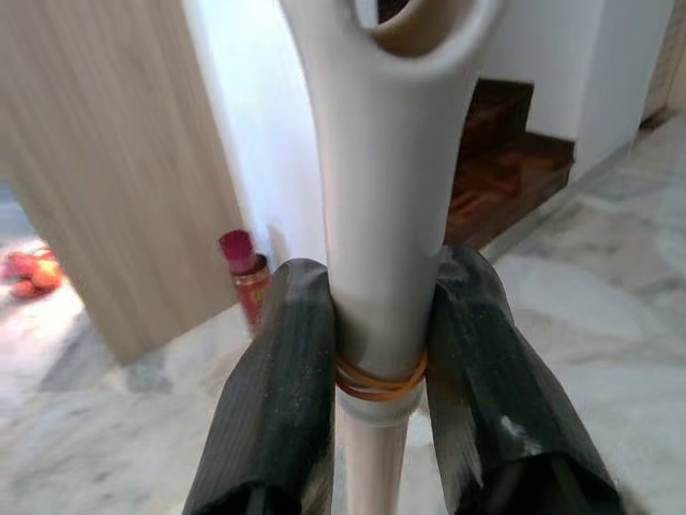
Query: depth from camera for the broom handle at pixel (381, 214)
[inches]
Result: The camera is 2.6 inches from the broom handle at pixel (381, 214).
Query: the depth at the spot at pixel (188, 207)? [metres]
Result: I'd say 1.050 metres.
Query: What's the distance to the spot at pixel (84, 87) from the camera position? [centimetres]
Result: Approximately 83.2 centimetres.
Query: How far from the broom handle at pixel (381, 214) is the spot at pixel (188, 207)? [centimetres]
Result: Around 106.3 centimetres.
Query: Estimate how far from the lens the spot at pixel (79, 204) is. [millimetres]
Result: About 898 millimetres.
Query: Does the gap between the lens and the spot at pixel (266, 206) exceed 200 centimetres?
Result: Nope.
